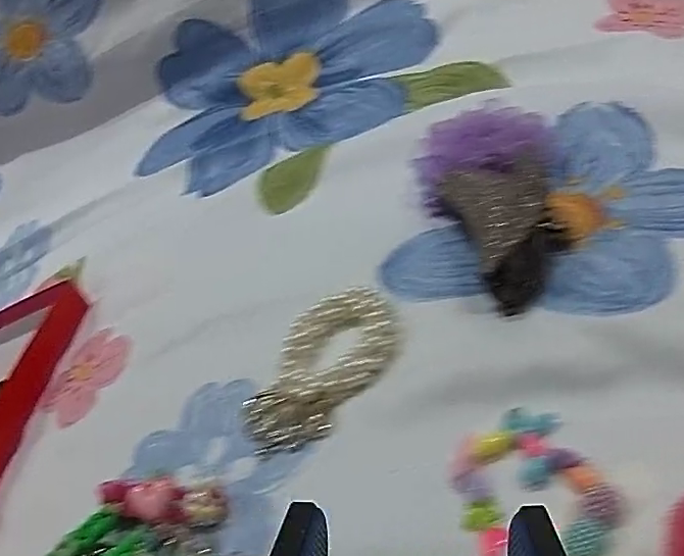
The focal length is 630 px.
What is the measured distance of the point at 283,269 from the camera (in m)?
0.36

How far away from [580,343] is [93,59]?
0.56 meters

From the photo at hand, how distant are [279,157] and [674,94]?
27.9 cm

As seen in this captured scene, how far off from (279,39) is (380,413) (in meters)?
0.43

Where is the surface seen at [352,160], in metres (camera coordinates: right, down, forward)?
(0.006, -0.077, 0.410)

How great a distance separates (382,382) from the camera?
0.26 metres

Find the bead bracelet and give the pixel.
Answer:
(529, 479)

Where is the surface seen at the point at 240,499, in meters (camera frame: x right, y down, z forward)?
(-0.045, 0.093, 0.254)

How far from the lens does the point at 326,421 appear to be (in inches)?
10.33

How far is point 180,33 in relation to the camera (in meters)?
0.57

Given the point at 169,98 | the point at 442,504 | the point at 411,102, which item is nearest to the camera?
the point at 442,504

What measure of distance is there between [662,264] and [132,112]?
534 mm

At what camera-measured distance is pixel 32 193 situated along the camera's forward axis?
2.033 ft

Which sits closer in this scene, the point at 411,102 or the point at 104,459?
the point at 104,459

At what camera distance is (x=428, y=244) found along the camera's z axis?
0.32 meters

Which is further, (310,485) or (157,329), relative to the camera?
(157,329)

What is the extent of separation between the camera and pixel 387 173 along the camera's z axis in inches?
15.36

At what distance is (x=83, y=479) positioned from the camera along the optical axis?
1.020 ft
